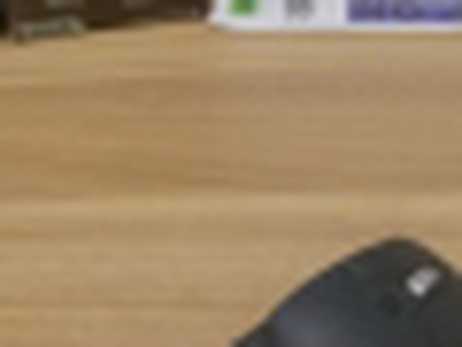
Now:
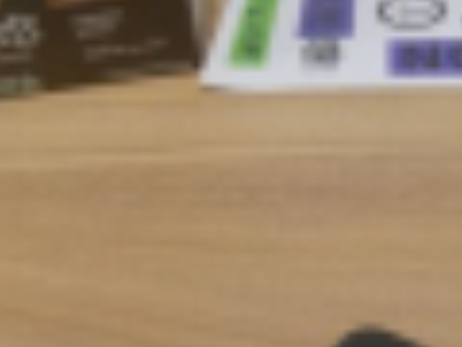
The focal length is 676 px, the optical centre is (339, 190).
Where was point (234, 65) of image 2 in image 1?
[233, 14]
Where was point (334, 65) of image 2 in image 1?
[307, 16]
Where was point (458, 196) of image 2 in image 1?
[396, 92]
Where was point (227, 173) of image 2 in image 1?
[231, 79]
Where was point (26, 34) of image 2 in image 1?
out of view
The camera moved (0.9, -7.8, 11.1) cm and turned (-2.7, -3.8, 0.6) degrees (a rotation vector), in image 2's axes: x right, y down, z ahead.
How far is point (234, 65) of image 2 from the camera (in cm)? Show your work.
Same point in image 1: (233, 14)
Lens distortion: too large to triangulate
Depth by eye ≈ 34.3 cm
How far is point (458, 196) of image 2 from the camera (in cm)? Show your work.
Same point in image 1: (396, 92)
Lens distortion: small
With the camera's turn undone = (396, 92) rotated by (2.7, 3.8, -0.6) degrees = (441, 57)
Shift in y = 57 − 196 = -139 px
Pixels from centre = 57 − 190 = -133 px
Depth = (focal length × move down − pixels from centre × move ahead) / shift = (676 × (-7.8) − (-133) × 11.1) / (-139) = (-5272.8 − (-1476.3)) / (-139) = -3796.5 / (-139) = 27.3 cm
